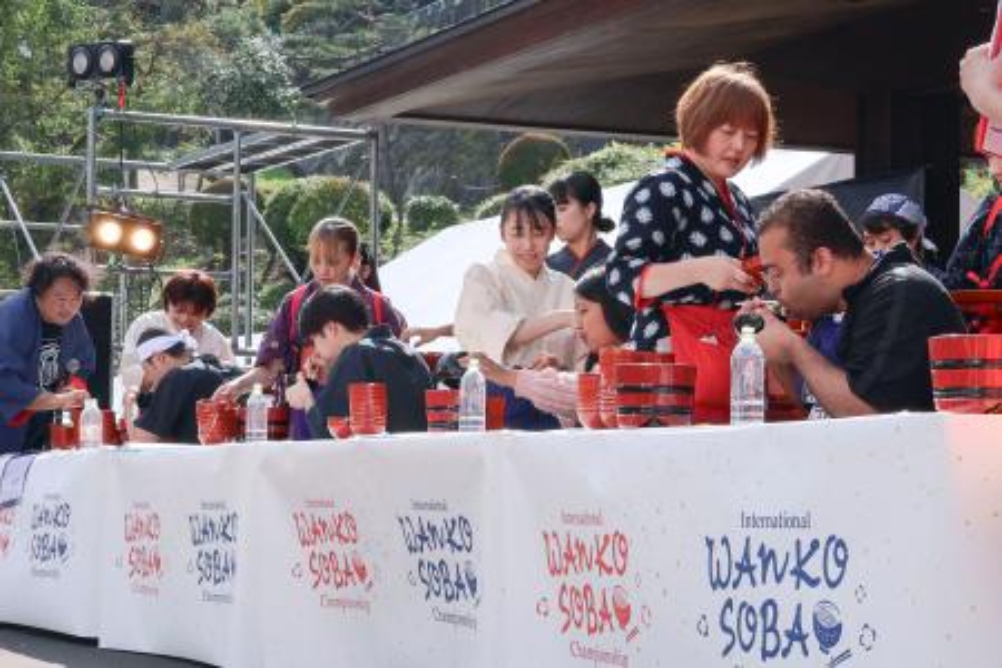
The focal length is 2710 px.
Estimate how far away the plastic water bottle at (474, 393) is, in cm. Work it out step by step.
Opposite edges: (471, 355), (470, 431)
True size ≈ 21.7 cm
Size in the image = √((471 - 470)² + (431 - 355)²) = 76 px
Depth = focal length × true size / size in the image = 2710 × 21.7 / 76 = 773.8 cm
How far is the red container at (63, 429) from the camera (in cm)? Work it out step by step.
Opposite edges: (65, 410), (65, 449)
True size ≈ 17.7 cm
Size in the image = 449 - 410 = 39 px
Depth = focal length × true size / size in the image = 2710 × 17.7 / 39 = 1229.9 cm
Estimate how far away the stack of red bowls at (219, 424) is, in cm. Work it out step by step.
Opposite edges: (213, 399), (213, 444)
True size ≈ 16.7 cm
Size in the image = 444 - 399 = 45 px
Depth = focal length × true size / size in the image = 2710 × 16.7 / 45 = 1005.7 cm
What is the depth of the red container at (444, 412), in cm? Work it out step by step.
Opposite edges: (441, 388), (441, 431)
True size ≈ 13.0 cm
Size in the image = 431 - 388 = 43 px
Depth = focal length × true size / size in the image = 2710 × 13.0 / 43 = 819.3 cm
